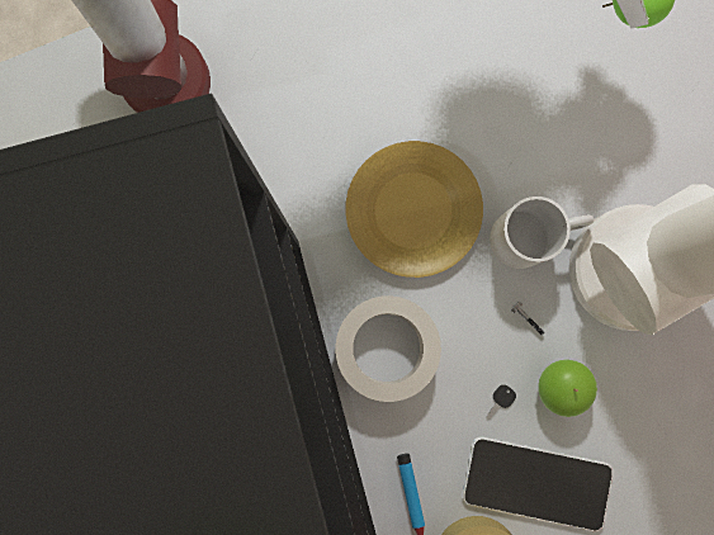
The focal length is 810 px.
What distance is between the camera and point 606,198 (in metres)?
0.933

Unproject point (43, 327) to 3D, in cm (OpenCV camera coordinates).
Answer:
(-13.7, 2.6, 35.2)

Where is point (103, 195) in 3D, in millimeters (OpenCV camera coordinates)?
(-112, -32, 357)

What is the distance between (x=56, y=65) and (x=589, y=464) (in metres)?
0.759

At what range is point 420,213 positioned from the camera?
3.041 ft

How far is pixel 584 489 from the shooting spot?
0.898 meters

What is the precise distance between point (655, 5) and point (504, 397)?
1.415ft

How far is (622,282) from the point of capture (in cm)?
79.1

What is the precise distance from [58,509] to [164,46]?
56.0 cm

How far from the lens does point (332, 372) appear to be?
912 mm

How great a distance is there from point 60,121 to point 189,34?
0.591 feet

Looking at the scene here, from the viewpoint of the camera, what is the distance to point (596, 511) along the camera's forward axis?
89.6 cm

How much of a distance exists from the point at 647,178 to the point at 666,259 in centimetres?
24.9

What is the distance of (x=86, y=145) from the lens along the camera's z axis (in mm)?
358

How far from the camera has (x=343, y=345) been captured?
87.0 cm

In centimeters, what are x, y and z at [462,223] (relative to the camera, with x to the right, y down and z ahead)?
(11.9, -4.9, 91.9)

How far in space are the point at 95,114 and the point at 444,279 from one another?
17.53 inches

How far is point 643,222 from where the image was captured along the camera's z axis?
2.567 ft
